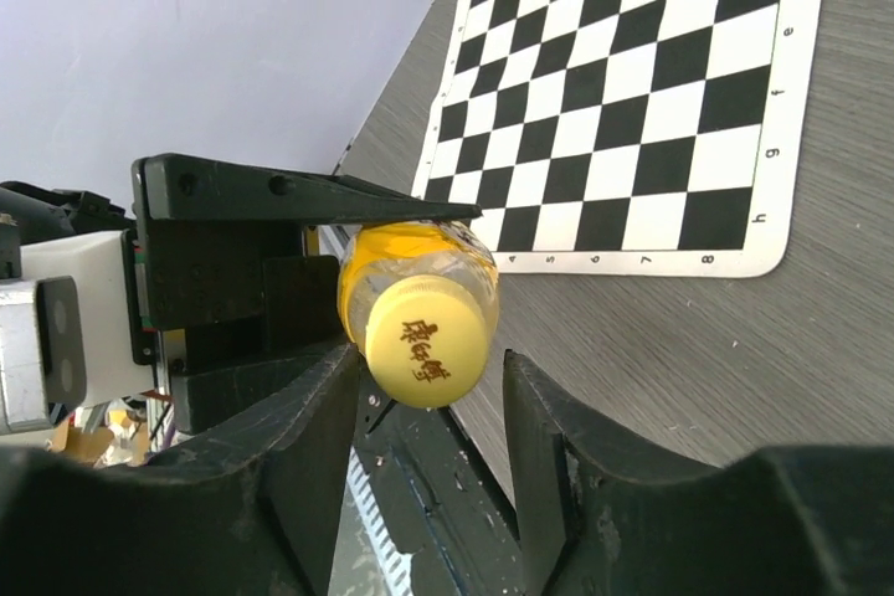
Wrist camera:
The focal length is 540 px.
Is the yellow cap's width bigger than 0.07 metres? nope
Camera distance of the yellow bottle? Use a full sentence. Looking through the camera, the yellow bottle is about 0.124 metres away.
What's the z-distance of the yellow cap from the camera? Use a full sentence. The yellow cap appears at a camera distance of 0.126 metres.
